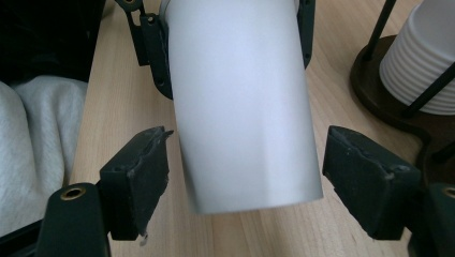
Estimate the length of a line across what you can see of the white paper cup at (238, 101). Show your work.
Real span ≈ 5.4 cm
Endpoints: (175, 110), (305, 92)
Span in the image = sqrt((305 - 175)^2 + (110 - 92)^2) = 131 px
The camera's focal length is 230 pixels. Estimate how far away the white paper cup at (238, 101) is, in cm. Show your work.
Distance = focal length * real span / span in the image = 230 * 5.4 / 131 = 9.5 cm
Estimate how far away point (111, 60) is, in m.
0.272
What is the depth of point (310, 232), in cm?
15.6
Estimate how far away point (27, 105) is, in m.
0.237
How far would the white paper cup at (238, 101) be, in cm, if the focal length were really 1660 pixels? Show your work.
Distance = focal length * real span / span in the image = 1660 * 5.4 / 131 = 68.4 cm
